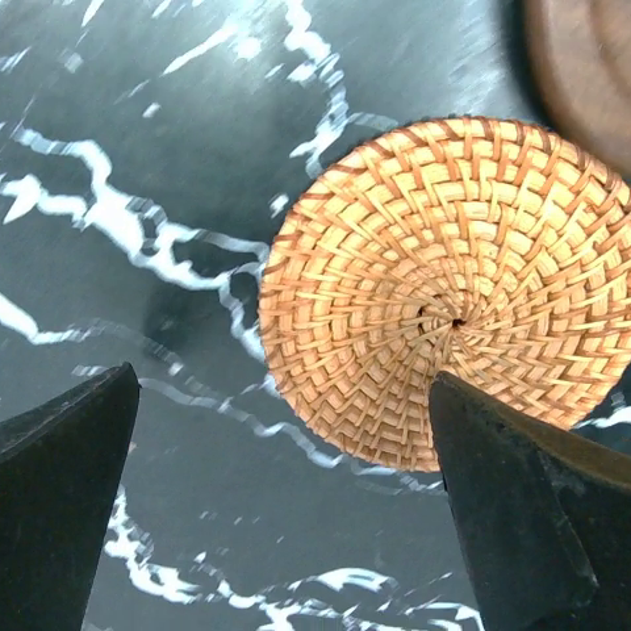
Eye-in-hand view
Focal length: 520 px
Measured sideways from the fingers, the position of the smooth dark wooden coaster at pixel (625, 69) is 7.7 centimeters to the right.
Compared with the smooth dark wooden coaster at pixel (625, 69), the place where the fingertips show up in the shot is lower.
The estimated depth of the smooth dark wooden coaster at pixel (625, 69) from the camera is 11.3 centimeters.
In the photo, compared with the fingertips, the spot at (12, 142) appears higher.
